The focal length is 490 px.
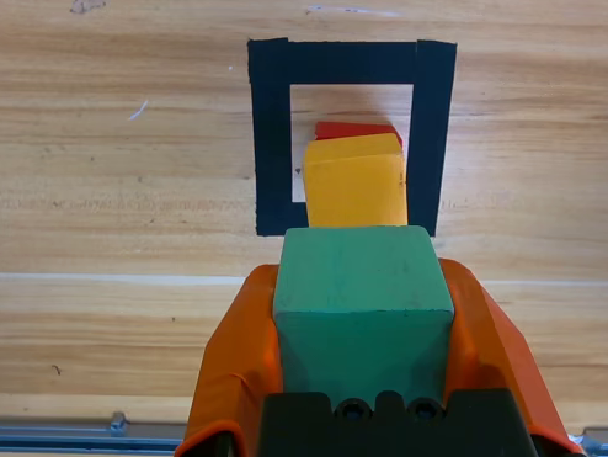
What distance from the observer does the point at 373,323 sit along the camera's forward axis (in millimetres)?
107

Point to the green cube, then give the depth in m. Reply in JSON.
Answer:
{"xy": [361, 308], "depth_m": 0.106}

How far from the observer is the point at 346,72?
0.806 ft

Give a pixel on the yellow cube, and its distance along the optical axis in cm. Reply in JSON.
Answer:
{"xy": [355, 189], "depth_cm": 18.4}

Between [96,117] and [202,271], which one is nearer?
[96,117]

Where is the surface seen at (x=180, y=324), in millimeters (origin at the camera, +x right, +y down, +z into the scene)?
(-77, 60, 304)

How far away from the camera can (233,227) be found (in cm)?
27.9

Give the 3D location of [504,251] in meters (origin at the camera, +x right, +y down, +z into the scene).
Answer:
(0.116, 0.014, 0.276)

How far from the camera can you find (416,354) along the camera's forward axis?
111mm

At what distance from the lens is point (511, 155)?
0.26 meters

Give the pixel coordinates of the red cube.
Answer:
(351, 132)

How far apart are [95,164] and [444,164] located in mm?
189

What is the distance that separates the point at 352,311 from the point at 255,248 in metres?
0.18

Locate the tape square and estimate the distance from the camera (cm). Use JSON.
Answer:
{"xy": [268, 138], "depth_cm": 26.0}

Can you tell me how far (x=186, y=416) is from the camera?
332mm

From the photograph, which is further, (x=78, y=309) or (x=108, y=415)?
(x=108, y=415)

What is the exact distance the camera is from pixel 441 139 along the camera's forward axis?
255 millimetres

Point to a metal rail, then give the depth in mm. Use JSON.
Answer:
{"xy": [46, 431], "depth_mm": 328}

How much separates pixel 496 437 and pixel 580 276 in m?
0.25

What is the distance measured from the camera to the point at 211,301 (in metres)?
0.30

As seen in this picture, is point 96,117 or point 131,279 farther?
point 131,279

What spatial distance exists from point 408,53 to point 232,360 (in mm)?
193
